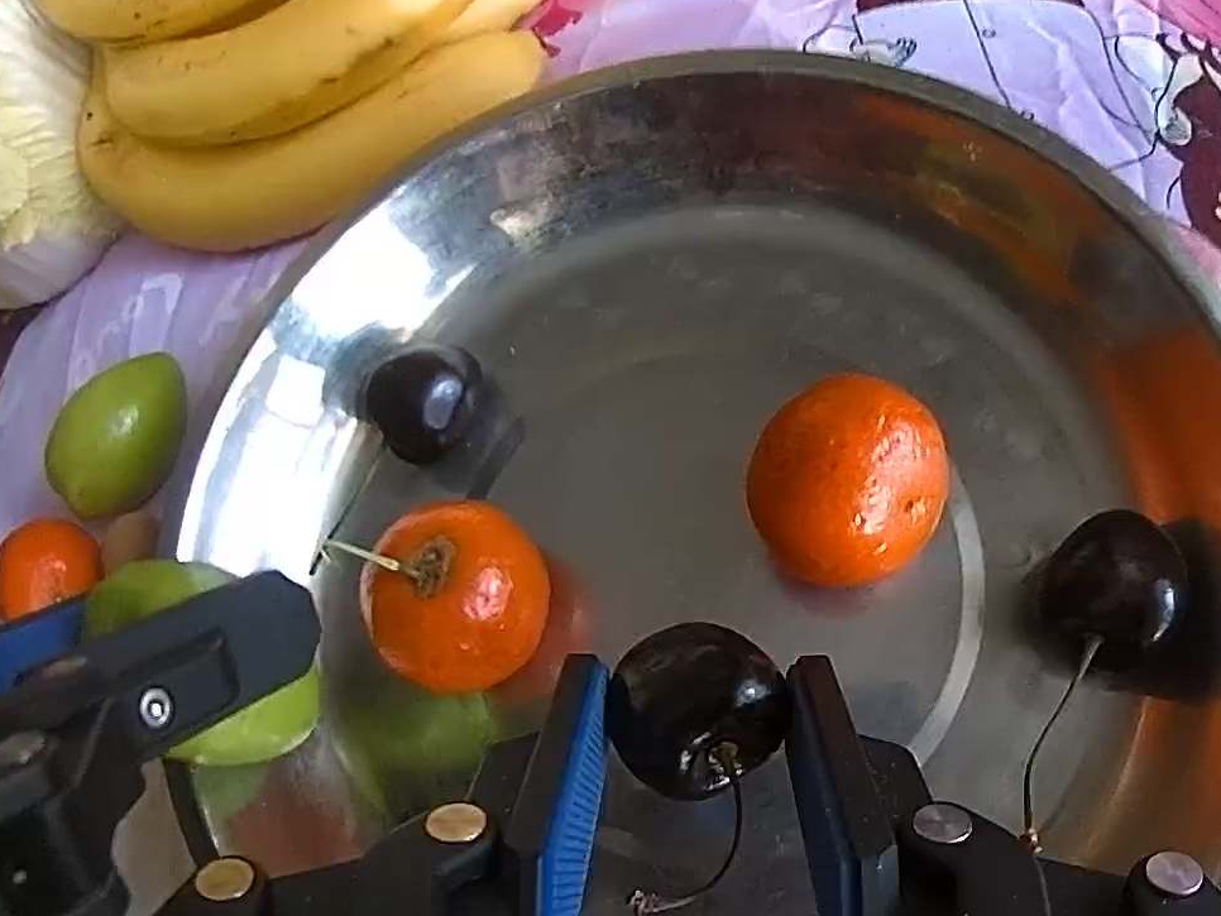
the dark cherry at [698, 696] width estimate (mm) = 27
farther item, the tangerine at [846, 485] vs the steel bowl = steel bowl
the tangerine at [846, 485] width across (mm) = 35
